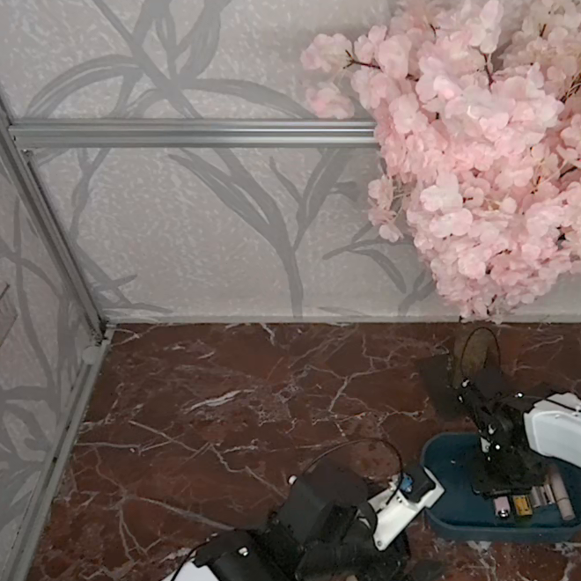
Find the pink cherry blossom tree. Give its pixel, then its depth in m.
(540, 137), 0.618 m
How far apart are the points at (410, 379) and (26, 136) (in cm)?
70.4
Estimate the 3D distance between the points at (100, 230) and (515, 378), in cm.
76.2
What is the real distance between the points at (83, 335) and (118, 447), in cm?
29.9
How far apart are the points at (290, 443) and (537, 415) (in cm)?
48.2
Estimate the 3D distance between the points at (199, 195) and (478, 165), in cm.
53.6
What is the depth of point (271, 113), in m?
0.96
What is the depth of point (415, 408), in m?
1.10
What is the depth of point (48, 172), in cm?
102.1
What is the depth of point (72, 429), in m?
1.12
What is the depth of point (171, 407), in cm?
111.3
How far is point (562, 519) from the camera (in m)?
0.96
